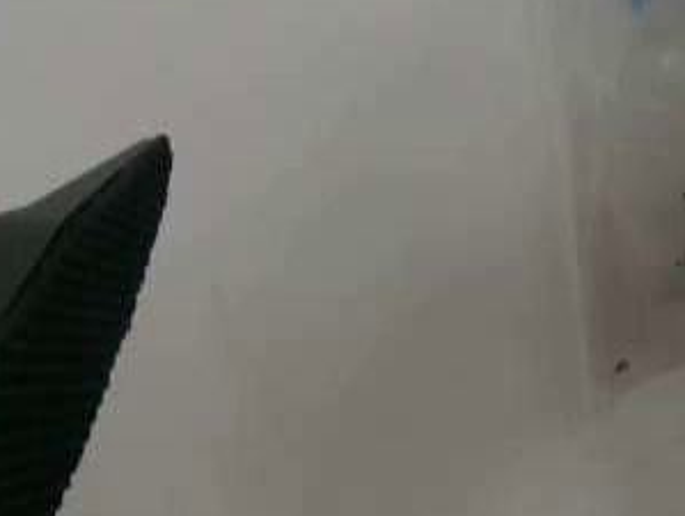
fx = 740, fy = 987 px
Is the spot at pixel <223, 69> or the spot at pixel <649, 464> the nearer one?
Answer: the spot at pixel <223, 69>
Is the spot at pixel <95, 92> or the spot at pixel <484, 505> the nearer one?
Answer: the spot at pixel <95, 92>
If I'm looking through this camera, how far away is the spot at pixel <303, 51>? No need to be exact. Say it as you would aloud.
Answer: forty-seven centimetres
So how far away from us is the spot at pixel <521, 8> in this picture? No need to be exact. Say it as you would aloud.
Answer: forty-nine centimetres
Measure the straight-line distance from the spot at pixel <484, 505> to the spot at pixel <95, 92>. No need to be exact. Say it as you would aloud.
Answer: thirty-six centimetres
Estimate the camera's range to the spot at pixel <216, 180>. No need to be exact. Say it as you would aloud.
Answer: forty-nine centimetres
